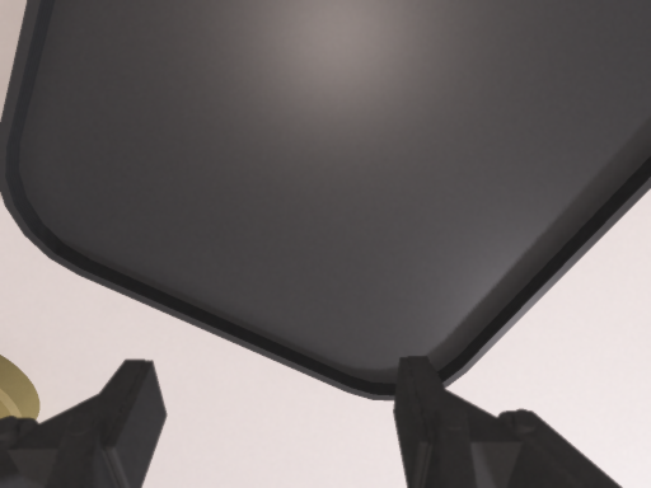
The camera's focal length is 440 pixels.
Give the along-axis distance from the fingertip plane to the tray @ 329,164. Report lengths in metres. Leave out the unit.
0.116

Give the along-axis distance from the fingertip plane to the surface at 537,392. Report lengths in metres. Leave out the unit.
0.110

Give the along-axis distance from the fingertip plane to the surface at 281,413. Report lengths in metres. Leave out the unit.
0.115

